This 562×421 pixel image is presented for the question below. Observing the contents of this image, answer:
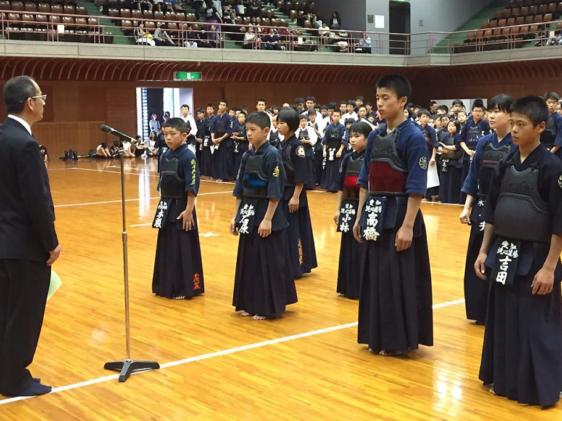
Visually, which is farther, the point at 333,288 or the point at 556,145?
the point at 556,145

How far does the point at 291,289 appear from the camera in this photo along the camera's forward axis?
22.6 feet

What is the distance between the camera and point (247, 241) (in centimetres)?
676

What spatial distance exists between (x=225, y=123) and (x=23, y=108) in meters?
13.8

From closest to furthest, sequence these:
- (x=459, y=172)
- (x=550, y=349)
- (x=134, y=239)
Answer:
(x=550, y=349), (x=134, y=239), (x=459, y=172)

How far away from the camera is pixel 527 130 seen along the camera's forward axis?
15.1ft

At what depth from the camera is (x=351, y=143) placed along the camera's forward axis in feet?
24.5

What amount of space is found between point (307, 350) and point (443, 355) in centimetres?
105

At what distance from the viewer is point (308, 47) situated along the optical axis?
93.6 feet

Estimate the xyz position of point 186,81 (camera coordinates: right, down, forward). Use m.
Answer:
(-3.67, -5.01, 28.78)

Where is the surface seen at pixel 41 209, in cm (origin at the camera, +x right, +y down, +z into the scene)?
(-153, 0, 473)

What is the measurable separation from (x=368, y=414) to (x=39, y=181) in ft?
8.34

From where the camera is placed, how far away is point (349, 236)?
751cm

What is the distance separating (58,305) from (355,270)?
9.78 ft

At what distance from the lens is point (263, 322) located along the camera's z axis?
6685mm

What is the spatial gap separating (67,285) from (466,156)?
8.73 metres

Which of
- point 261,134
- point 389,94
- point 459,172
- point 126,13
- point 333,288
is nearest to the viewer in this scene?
point 389,94

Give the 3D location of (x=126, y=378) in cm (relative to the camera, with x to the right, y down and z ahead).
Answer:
(-109, 120, 525)

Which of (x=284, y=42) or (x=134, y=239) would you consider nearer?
(x=134, y=239)

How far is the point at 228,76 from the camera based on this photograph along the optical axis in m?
28.0

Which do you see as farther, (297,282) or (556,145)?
(556,145)

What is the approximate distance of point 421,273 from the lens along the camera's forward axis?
566 centimetres

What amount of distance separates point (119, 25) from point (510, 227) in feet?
75.1
